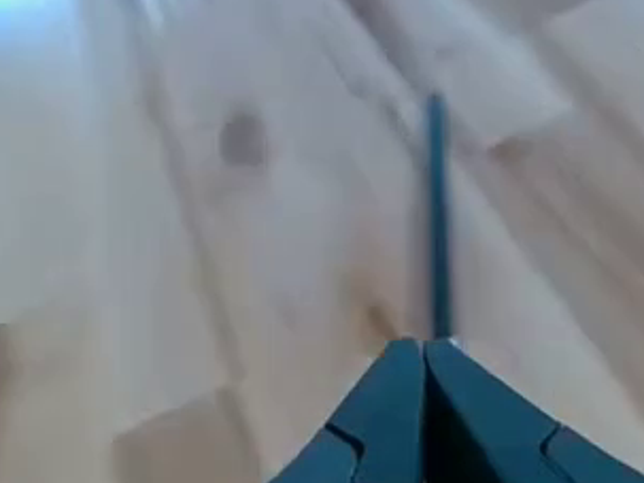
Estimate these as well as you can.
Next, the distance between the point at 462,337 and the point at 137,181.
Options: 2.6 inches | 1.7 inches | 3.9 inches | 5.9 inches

5.9 inches

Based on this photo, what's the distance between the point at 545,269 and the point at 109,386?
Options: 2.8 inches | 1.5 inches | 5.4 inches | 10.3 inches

5.4 inches

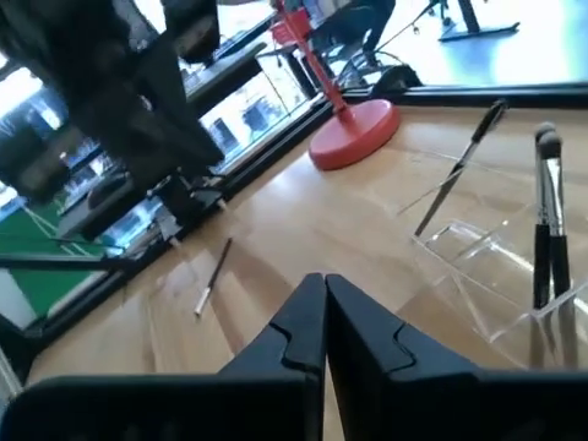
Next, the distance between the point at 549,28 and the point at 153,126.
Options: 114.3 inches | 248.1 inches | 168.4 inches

114.3 inches

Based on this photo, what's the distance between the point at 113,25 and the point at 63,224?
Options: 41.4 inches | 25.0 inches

41.4 inches

